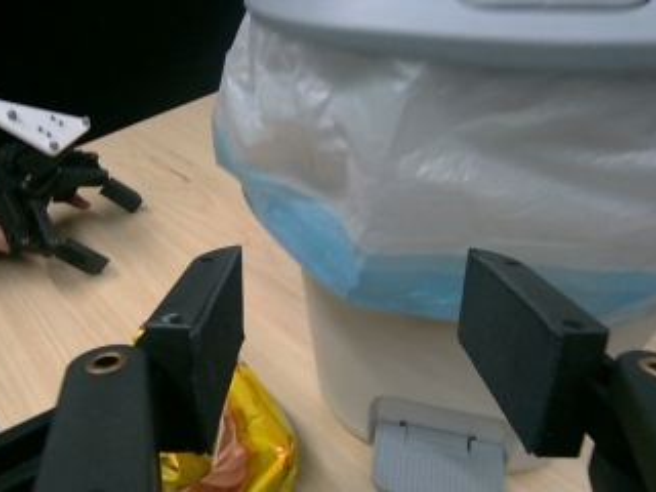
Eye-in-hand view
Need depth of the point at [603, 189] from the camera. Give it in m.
0.115m
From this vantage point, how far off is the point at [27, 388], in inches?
12.3in
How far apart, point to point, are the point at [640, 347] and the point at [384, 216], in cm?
14.2cm
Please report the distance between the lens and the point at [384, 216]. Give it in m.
0.126m
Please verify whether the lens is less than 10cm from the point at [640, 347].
nope
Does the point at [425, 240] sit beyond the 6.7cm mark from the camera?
yep
